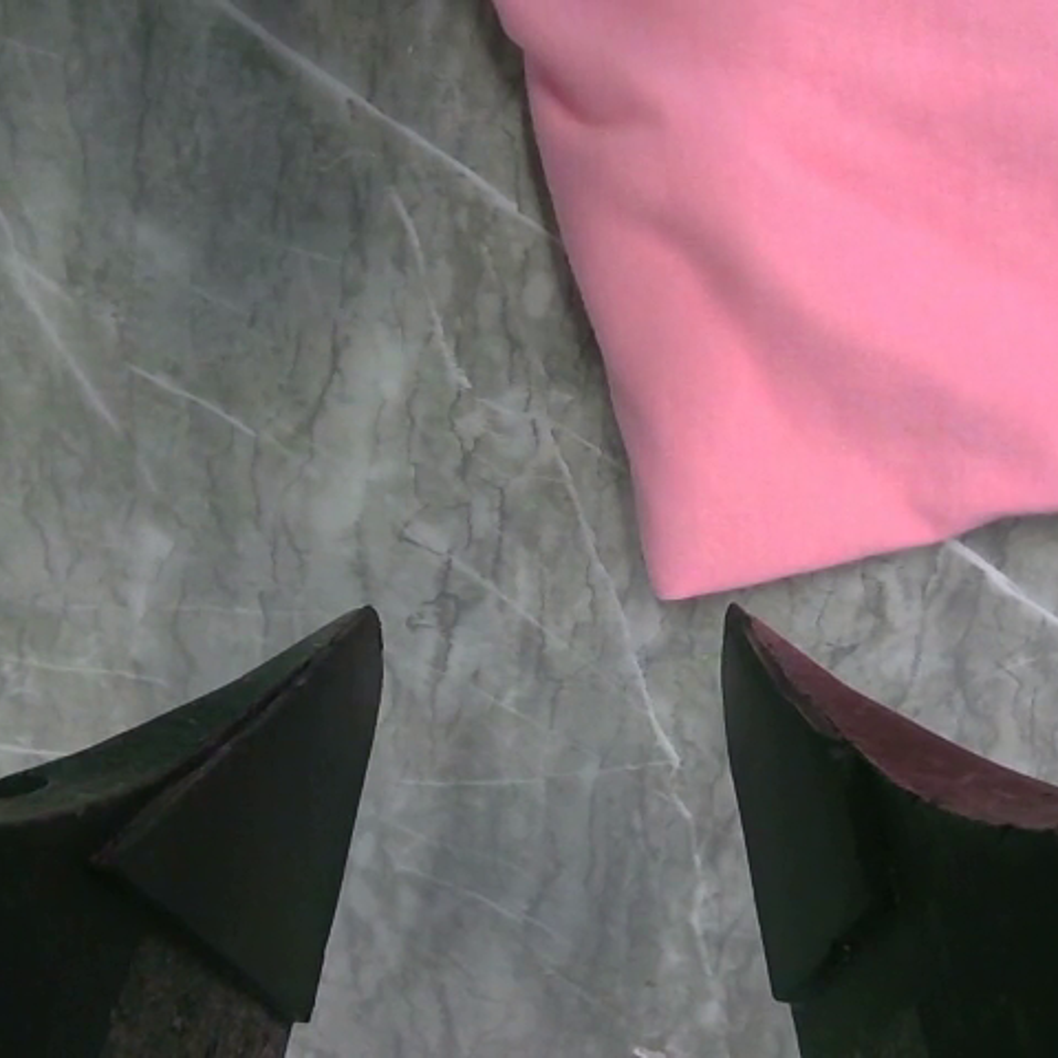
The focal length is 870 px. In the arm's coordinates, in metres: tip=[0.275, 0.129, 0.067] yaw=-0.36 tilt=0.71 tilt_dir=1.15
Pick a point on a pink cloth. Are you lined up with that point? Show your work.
Pink cloth: at (920, 263)
Spot straight below the gripper: (545, 561)
Error right in the image ≈ 0.086 m
Error up in the image ≈ 0.069 m
Image right, in the arm's axes = (cos(yaw), sin(yaw)) = (cos(-0.36), sin(-0.36)) = (0.936, -0.352)
Image up, in the arm's axes = (-sin(yaw), cos(yaw)) = (0.352, 0.936)
Move = error right * image right + error up * image up = 0.086 * (0.936, -0.352) + 0.069 * (0.352, 0.936) = (0.105, 0.034) m
New position = tip + move = (0.275, 0.129) + (0.105, 0.034) = (0.380, 0.163) m
Length of the move = sqrt(0.105^2 + 0.034^2) = 0.110 m
Lined up (within 0.02 m)? 0.110 >= 0.02, so no
